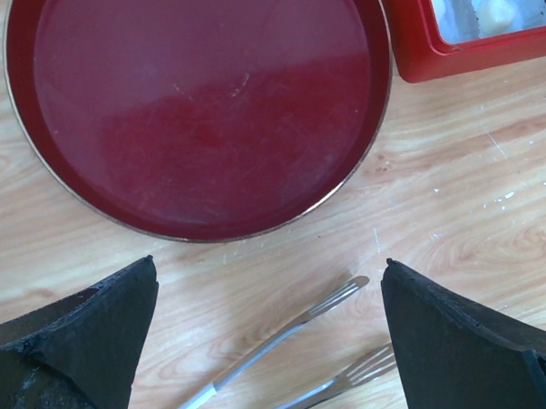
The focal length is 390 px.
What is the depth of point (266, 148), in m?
0.330
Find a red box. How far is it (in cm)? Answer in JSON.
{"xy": [430, 58], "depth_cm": 30.3}
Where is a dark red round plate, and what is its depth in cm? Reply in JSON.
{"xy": [199, 104], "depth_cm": 32.7}
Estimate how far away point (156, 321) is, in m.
0.318
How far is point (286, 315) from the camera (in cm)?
32.9
